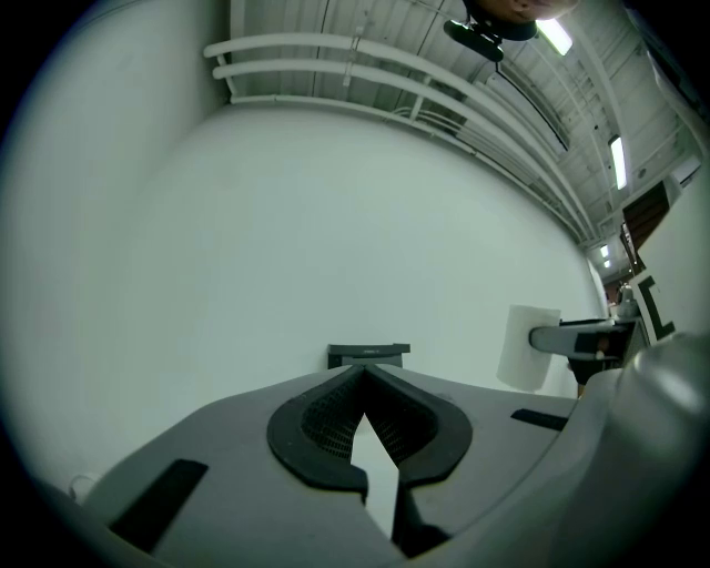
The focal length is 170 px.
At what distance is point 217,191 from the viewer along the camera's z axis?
0.465 m

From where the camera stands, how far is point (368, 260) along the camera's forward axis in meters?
0.502

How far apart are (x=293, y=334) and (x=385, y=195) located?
1.961 ft

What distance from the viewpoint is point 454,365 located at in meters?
0.451

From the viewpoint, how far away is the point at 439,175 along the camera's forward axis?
2.625 feet

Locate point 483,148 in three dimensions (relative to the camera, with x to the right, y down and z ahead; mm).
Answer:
(1082, -1156, 990)

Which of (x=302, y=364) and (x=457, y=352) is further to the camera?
(x=457, y=352)

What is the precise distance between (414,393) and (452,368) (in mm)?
511

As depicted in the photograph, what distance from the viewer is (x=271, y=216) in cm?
47.7

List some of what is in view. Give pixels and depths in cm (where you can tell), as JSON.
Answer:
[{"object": "holder", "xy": [368, 355], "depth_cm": 32.3}, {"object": "roll", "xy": [527, 346]}]

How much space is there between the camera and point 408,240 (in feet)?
1.863

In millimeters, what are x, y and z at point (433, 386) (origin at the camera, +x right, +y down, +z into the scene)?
(39, 53, 73)

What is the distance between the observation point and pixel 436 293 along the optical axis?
521 mm

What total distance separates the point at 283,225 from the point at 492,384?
904 millimetres

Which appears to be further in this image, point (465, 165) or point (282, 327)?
point (465, 165)

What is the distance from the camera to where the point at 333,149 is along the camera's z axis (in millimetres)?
669

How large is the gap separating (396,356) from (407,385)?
11.39 inches
